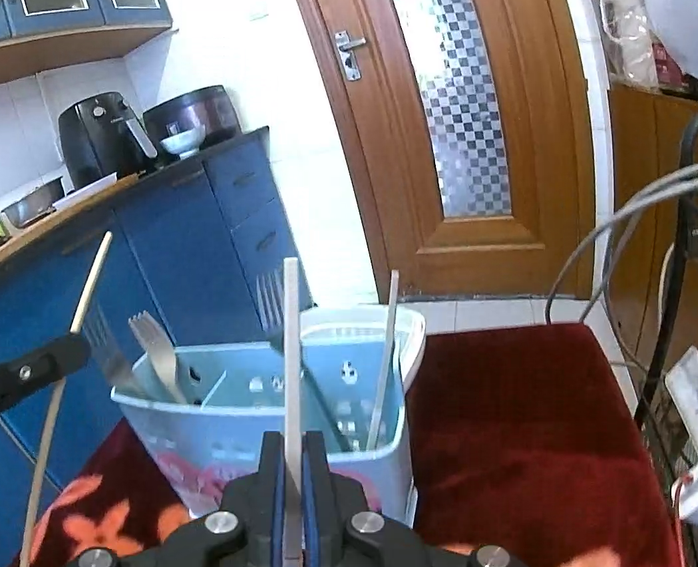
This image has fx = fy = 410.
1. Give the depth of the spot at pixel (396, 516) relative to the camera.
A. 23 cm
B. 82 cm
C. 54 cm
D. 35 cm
A
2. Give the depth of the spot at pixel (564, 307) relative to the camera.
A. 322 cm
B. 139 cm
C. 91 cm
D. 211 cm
B
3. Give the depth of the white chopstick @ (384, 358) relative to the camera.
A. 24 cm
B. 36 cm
A
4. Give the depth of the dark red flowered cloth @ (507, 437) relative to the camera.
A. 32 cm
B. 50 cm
A
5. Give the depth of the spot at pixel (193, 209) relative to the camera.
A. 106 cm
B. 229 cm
A
